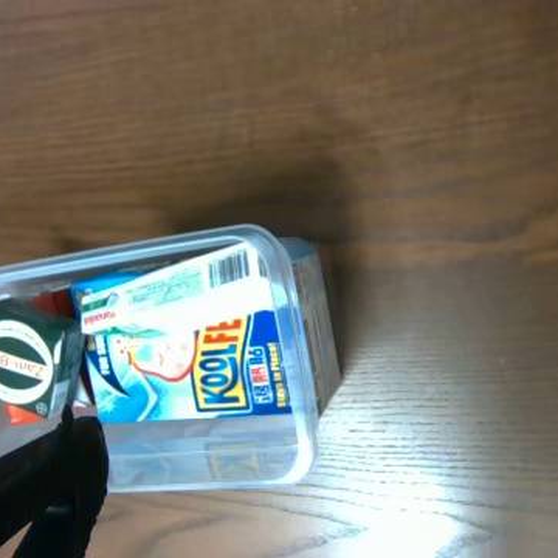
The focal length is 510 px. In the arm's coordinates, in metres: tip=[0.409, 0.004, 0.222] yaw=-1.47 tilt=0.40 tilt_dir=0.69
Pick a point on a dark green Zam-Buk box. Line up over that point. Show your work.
Dark green Zam-Buk box: at (28, 340)
Where the gripper would land: (438, 296)
Gap right in the image ≈ -0.253 m
Gap up in the image ≈ -0.030 m
Image right, in the arm's axes = (cos(yaw), sin(yaw)) = (cos(-1.47), sin(-1.47)) = (0.101, -0.995)
Image up, in the arm's axes = (-sin(yaw), cos(yaw)) = (0.995, 0.101)
Move = gap right × image right + gap up × image up = -0.253 × (0.101, -0.995) + (-0.030) × (0.995, 0.101) = (-0.055, 0.249) m
Goal = tip + move = (0.409, 0.004) + (-0.055, 0.249) = (0.354, 0.253) m
Length of the move = √((-0.055)² + 0.249²) = 0.255 m
Lined up before moving (within 0.02 m)? 0.255 ≥ 0.02, so no
